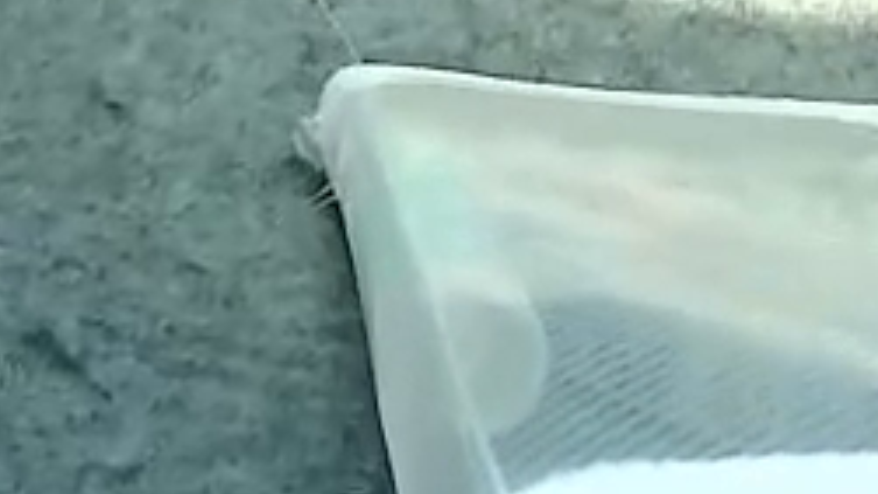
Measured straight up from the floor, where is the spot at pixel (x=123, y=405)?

0.0 in

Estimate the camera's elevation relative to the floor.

11.5 in

